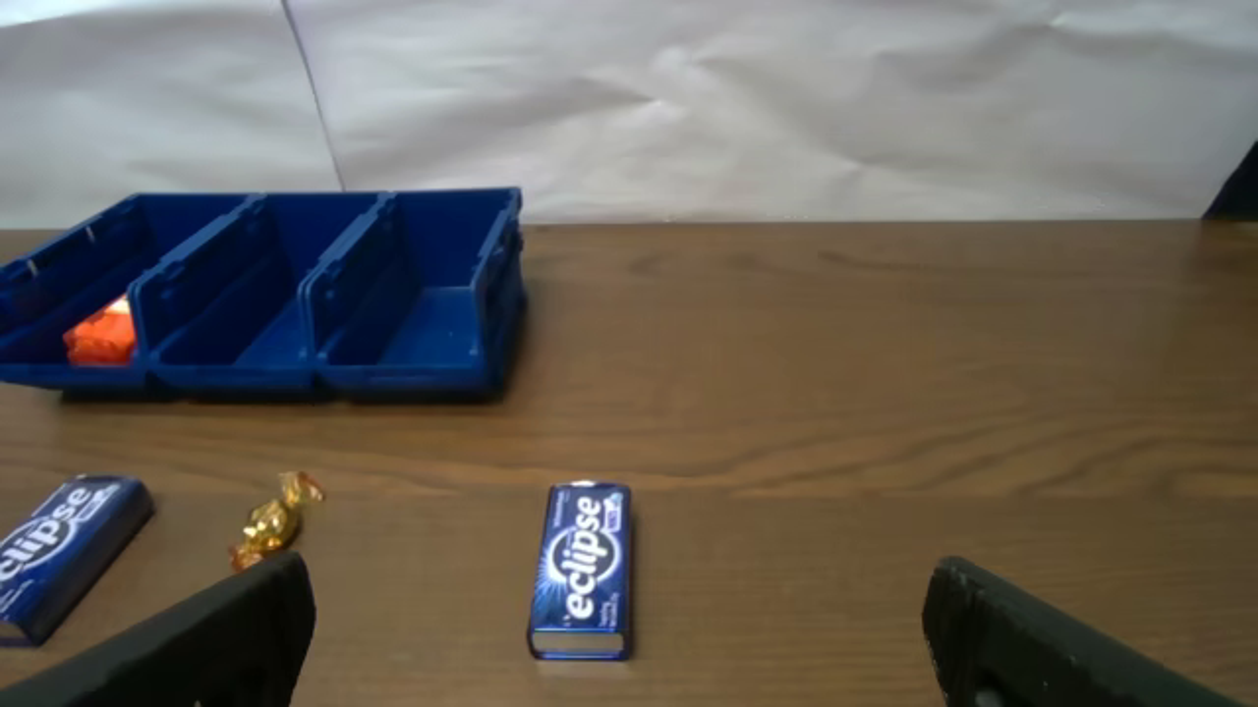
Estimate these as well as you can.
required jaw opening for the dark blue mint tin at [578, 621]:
38 mm.
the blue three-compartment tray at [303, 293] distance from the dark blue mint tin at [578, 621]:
238 mm.
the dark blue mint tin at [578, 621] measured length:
78 mm.
